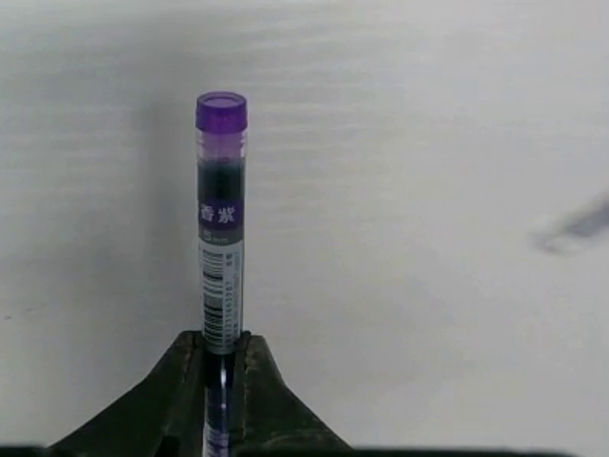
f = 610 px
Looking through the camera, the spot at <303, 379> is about 21.2 centimetres away.
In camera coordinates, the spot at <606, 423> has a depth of 25.7 centimetres.
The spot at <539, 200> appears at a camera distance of 20.4 centimetres.
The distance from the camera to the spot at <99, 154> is 16.5 centimetres.
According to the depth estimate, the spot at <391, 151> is 18.5 centimetres from the camera.
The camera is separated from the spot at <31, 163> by 16.1 centimetres.
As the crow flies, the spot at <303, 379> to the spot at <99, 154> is 10.4 centimetres.
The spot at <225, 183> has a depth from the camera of 12.0 centimetres.
